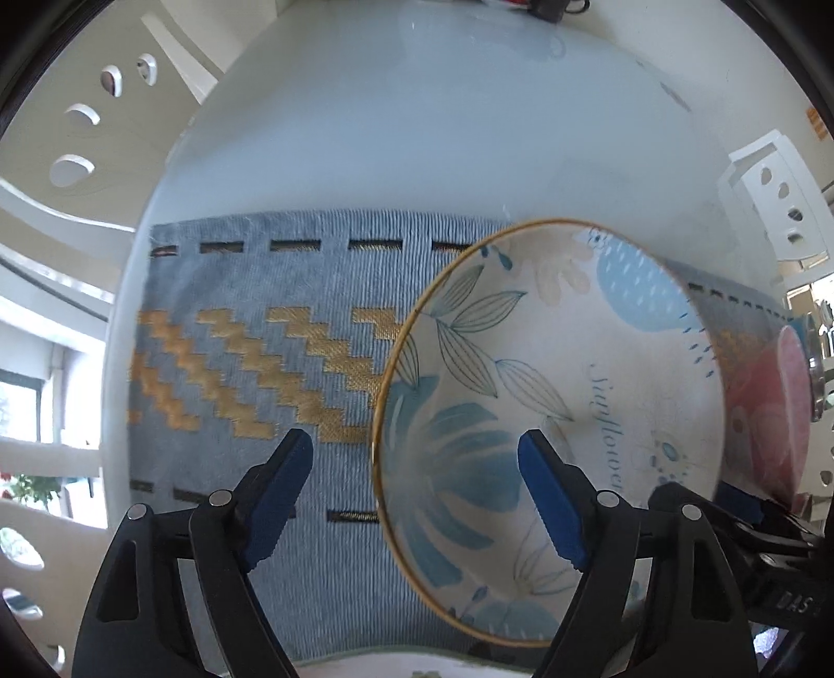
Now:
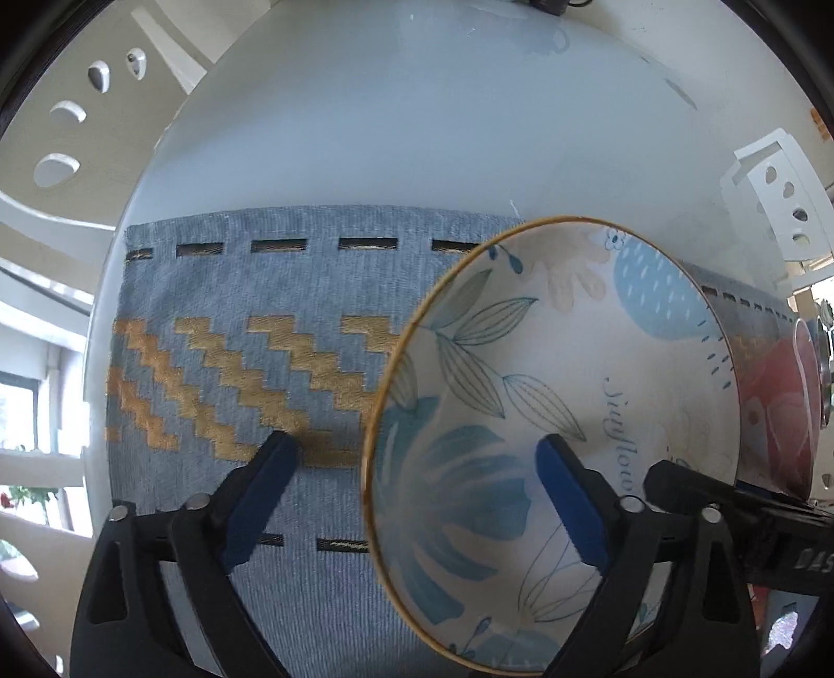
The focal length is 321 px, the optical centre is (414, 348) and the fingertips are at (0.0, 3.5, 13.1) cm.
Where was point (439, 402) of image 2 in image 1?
[439, 381]
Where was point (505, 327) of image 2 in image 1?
[497, 317]
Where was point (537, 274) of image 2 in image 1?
[525, 270]
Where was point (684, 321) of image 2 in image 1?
[665, 313]
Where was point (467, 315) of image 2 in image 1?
[463, 305]
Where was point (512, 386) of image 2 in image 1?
[503, 370]
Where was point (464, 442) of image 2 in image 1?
[461, 418]
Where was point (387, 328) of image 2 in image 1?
[392, 318]
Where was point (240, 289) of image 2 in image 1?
[259, 283]
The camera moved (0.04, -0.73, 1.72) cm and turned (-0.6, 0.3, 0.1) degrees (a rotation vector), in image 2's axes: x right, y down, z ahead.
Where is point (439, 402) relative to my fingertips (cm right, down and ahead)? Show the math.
In image 1: (439, 381)
Lens distortion: small
Corrected for the turn = (439, 381) rotated by (0.6, -0.3, -0.1) degrees = (437, 378)
Disparity in y = 378 - 402 = -24 px
Pixels from centre = 378 - 348 = 30 px
Depth = (focal length × move down - pixels from centre × move ahead) / disparity = (321 × (-0.73) - 30 × 1.72) / (-24) = (-234.33 - 51.6) / (-24) = -285.93 / (-24) = 11.9 cm
Right of the camera = (x - centre x) × depth / focal length = (439 - 414) × 11.9 / 321 = 0.9 cm
Down from the camera = (y - centre y) × depth / focal length = (402 - 348) × 11.9 / 321 = 2.0 cm
Offset = (right, down, depth) - fingertips = (0.9, 2.0, 11.9) - (0.0, 3.5, 13.1) = (0.9, -1.5, -1.2) cm
Would closing now pinch that exact spot? maybe
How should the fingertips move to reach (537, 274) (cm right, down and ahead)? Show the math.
In image 1: (525, 270)
Lens distortion: small
Corrected for the turn = (525, 270) rotated by (0.6, -0.3, -0.1) degrees = (523, 266)
Disparity in x = 523 - 537 = -14 px
Pixels from centre = 523 - 414 = 109 px
Depth = (focal length × move right - pixels from centre × move ahead) / disparity = (321 × 0.04 - 109 × 1.72) / (-14) = (12.84 - 187.48) / (-14) = -174.64 / (-14) = 12.5 cm
Right of the camera ≈ 5.1 cm
Down from the camera ≈ -3.1 cm
Offset = (right, down, depth) - fingertips = (5.1, -3.1, 12.5) - (0.0, 3.5, 13.1) = (5.1, -6.6, -0.6) cm
Would closing now pinch that exact spot? no
